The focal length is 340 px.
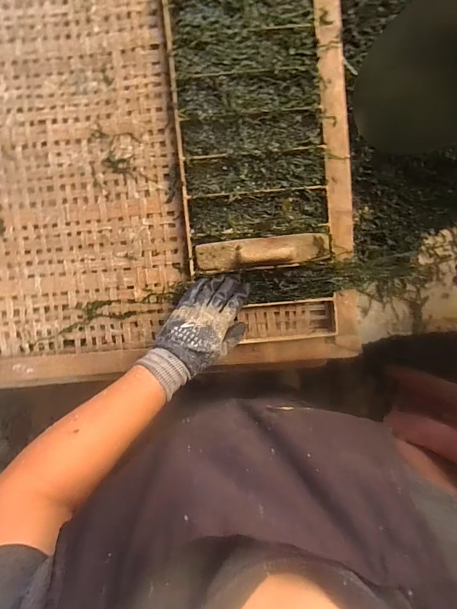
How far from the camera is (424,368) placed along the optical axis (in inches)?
44.99

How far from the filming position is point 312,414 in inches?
11.90

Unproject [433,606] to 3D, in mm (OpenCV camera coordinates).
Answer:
(105, 155, 173)

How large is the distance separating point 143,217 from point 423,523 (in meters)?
0.52

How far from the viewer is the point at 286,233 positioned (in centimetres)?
53.1

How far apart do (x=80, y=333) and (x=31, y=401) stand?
117.9 cm

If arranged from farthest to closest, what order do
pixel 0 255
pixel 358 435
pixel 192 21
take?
pixel 0 255
pixel 192 21
pixel 358 435

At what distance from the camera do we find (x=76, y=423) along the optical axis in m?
0.37

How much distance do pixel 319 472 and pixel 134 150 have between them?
1.756ft

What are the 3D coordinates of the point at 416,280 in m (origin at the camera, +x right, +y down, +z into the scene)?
(0.356, -0.045, 0.639)

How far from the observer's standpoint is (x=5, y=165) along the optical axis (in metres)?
0.56

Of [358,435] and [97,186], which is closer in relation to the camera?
[358,435]

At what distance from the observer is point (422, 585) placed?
182mm

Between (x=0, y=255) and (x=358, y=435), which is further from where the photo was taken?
(x=0, y=255)

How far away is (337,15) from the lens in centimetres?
52.9

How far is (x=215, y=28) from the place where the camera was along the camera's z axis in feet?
1.69

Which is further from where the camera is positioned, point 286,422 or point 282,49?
point 282,49

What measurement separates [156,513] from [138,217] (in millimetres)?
464

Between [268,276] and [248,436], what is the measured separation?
0.31m

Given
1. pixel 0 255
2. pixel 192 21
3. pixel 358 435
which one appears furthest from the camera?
pixel 0 255

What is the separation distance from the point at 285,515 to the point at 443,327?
0.58 meters

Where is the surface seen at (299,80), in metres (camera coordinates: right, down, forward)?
(0.110, -0.347, 0.522)

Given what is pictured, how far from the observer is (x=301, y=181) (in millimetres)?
532
